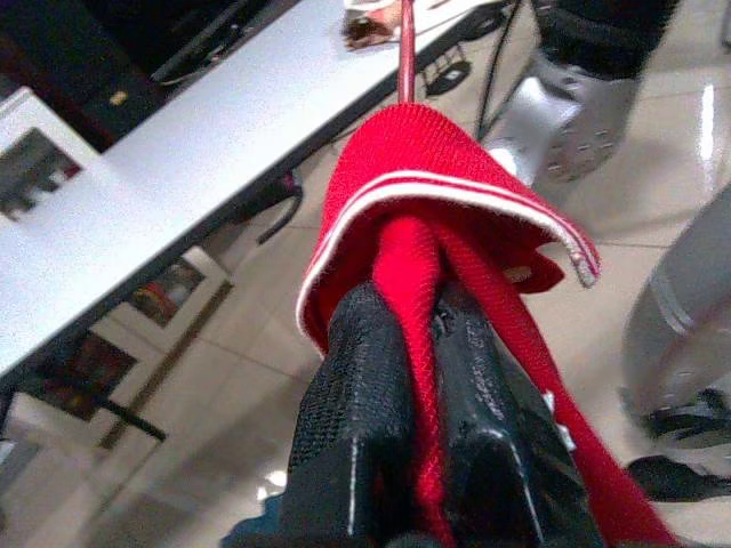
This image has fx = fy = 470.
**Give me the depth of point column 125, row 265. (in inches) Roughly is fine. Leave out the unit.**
20

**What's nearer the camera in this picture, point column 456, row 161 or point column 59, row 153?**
point column 456, row 161

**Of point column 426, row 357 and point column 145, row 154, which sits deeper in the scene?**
point column 145, row 154

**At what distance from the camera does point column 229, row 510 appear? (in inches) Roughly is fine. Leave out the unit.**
41

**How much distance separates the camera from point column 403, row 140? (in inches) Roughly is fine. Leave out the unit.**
4

